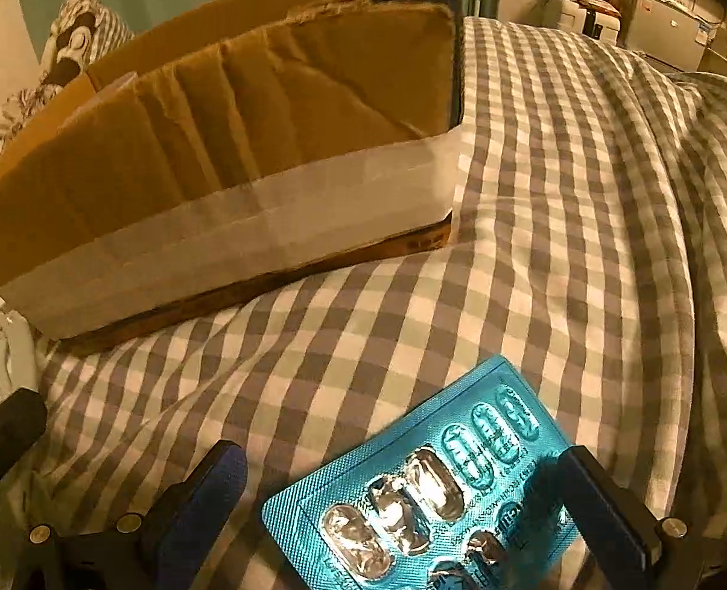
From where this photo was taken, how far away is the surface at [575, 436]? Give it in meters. 0.11 meters
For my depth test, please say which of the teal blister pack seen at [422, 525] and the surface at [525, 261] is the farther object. The surface at [525, 261]
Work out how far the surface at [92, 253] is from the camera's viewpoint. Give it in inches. 4 inches
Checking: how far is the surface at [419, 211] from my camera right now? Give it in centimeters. 14 centimeters
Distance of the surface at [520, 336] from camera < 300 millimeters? Yes
